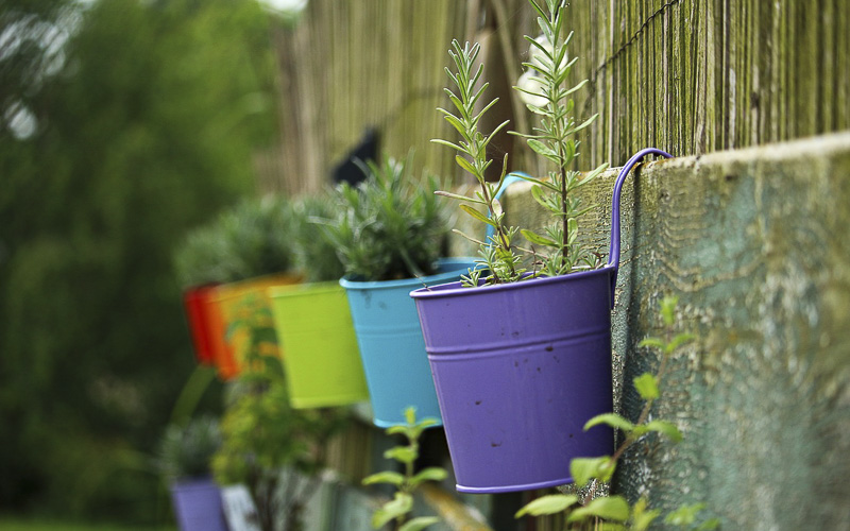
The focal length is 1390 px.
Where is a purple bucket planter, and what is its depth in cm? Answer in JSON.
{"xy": [525, 373], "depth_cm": 96.9}
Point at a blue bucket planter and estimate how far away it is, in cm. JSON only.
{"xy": [397, 343], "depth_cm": 120.3}
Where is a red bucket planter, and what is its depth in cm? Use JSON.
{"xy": [201, 322], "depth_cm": 211.7}
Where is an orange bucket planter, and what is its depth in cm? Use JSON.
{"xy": [243, 318], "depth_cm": 177.4}
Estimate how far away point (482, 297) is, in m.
0.962
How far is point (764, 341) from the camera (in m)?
0.848
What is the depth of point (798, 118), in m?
0.865
